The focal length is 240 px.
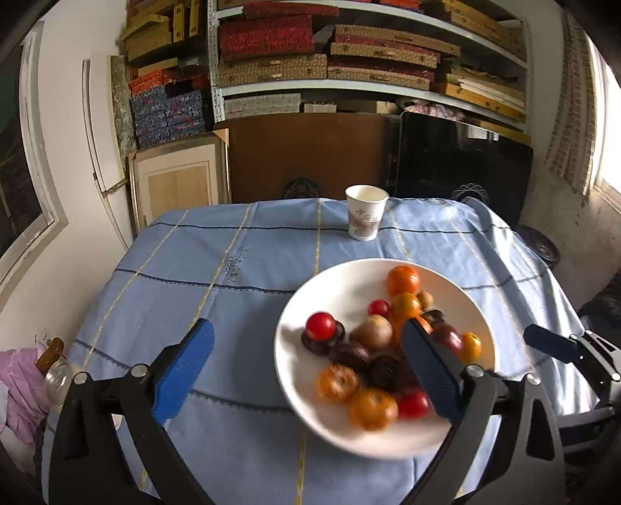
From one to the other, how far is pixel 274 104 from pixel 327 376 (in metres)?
1.227

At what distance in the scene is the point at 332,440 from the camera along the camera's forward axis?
151 mm

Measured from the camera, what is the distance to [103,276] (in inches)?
38.99

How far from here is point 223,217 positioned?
1.640 ft

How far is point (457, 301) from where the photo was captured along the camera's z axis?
27.1 cm

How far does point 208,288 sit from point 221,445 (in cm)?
22.8

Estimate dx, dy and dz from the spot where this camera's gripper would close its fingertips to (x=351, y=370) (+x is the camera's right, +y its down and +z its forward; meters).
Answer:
(0.042, 0.071, 0.072)

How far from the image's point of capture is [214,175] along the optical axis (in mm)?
1110

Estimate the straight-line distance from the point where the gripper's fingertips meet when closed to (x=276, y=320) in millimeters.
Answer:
174

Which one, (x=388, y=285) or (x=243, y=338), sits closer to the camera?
(x=243, y=338)

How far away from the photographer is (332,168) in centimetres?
117.1

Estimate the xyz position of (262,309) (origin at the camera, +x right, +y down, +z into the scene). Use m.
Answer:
(-0.059, 0.071, 0.307)

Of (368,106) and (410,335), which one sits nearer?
(410,335)

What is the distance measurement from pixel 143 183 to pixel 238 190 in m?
0.589

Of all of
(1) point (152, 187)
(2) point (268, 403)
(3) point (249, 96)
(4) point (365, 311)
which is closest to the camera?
(2) point (268, 403)

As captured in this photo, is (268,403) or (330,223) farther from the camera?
(330,223)

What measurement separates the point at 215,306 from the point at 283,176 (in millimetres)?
1007

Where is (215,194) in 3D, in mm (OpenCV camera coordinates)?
(-477, -323, 1148)

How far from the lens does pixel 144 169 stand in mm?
1069

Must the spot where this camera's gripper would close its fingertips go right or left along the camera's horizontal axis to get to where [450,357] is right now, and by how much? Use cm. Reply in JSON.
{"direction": "right", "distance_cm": 5.6}

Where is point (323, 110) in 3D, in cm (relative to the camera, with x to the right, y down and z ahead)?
(8.4, -74.5, 105.6)

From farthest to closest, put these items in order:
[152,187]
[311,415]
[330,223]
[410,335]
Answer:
[152,187], [330,223], [311,415], [410,335]

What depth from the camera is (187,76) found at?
1.134 metres

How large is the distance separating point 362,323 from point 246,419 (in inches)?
6.14

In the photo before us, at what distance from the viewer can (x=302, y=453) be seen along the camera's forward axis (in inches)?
6.57

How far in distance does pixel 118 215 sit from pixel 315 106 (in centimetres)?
128.6

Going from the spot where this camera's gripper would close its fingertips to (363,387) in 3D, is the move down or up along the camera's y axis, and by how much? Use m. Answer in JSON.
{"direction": "down", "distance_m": 0.091}
